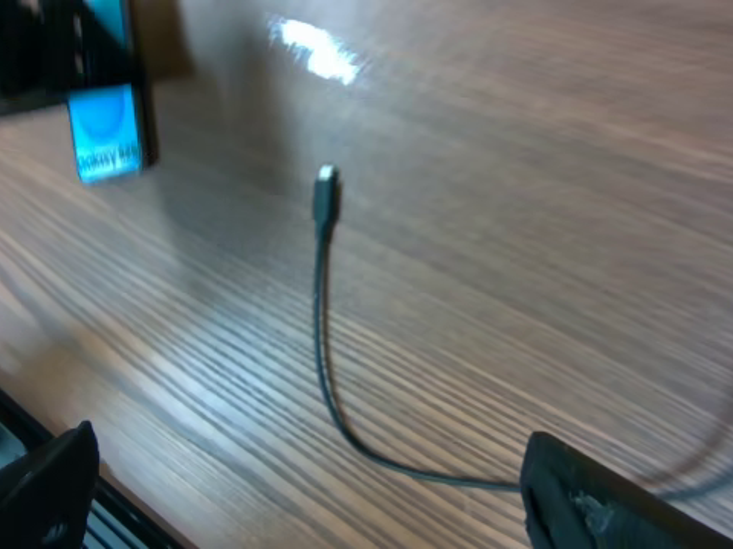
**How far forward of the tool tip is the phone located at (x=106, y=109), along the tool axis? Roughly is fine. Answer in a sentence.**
Looking down the gripper's axis, the fingertips are behind the phone located at (x=106, y=109) by 28 centimeters.

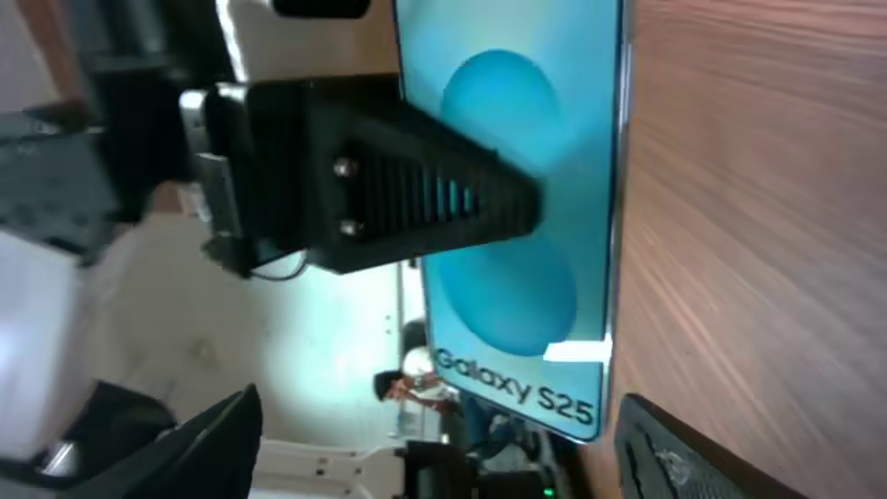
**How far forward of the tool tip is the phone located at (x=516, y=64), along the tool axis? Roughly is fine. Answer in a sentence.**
Looking down the gripper's axis, the fingertips are behind the phone located at (x=516, y=64) by 5 centimeters.

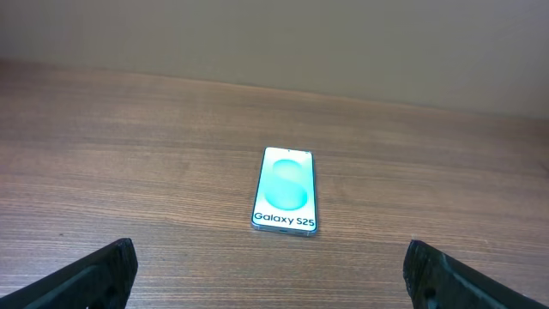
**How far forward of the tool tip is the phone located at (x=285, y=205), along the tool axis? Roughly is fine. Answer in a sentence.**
Looking down the gripper's axis, the fingertips are behind the phone located at (x=285, y=205) by 18 centimeters.

